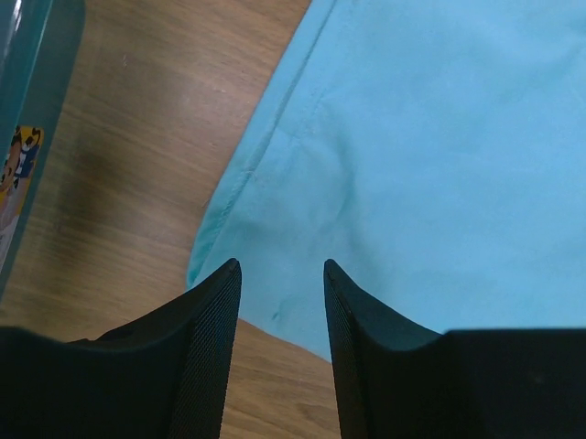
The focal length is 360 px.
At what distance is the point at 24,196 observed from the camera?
0.519 ft

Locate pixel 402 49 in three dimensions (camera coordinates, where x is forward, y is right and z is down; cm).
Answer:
(18.7, 5.6, -9.1)

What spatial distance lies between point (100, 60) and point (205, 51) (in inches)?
2.02

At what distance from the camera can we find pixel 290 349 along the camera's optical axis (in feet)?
0.69

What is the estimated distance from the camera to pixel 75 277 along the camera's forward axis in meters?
0.19

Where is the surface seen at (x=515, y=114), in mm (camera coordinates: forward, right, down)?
(198, 123, -61)

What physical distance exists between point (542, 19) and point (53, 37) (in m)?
0.24

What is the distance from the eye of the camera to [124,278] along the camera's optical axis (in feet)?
0.64

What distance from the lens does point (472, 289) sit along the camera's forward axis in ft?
0.70

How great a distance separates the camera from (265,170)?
18.9 centimetres

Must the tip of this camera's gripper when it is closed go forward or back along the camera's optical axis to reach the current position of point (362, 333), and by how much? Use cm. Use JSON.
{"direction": "back", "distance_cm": 7.3}

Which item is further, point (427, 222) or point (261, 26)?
point (427, 222)

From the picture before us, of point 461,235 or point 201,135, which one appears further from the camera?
point 461,235

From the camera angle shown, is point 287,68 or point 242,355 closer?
point 287,68

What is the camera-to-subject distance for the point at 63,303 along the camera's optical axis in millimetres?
193

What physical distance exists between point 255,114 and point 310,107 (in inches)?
1.13

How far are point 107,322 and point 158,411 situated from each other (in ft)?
0.52

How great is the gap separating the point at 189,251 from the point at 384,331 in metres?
0.14

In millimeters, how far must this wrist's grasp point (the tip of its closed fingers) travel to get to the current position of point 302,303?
63

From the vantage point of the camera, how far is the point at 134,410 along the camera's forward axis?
2.25 inches

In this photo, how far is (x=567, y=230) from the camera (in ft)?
0.70

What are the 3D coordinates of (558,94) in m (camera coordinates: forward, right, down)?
(0.199, 0.147, -0.073)

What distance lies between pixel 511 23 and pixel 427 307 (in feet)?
0.54

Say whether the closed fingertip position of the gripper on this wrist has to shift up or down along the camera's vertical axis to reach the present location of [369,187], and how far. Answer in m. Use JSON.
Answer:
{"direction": "up", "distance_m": 0.039}

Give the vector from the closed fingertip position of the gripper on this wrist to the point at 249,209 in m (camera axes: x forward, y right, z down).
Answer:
(0.043, -0.018, -0.026)
